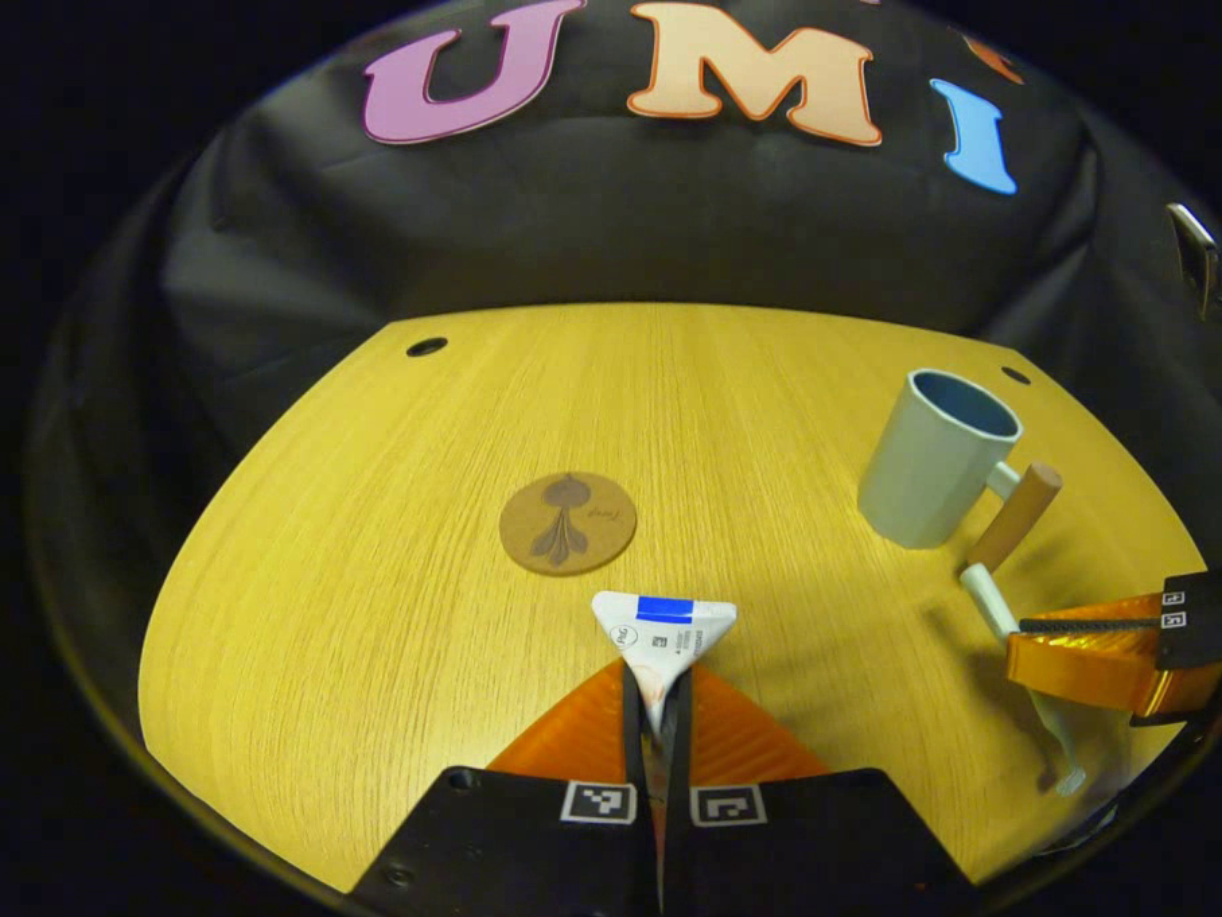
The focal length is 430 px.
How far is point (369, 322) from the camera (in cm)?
50.1
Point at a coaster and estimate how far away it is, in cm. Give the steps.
Position in the image: (567, 523)
Endpoints: (498, 525), (635, 525)
Span in the image = 635 - 498 = 137 px
Physical span: about 8.4 cm
Distance from the camera = focal length * physical span / span in the image = 430 * 8.4 / 137 = 26.4 cm
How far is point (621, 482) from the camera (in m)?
0.28
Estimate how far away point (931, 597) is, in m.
0.21
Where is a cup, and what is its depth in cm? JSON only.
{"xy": [933, 458], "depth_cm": 20.1}
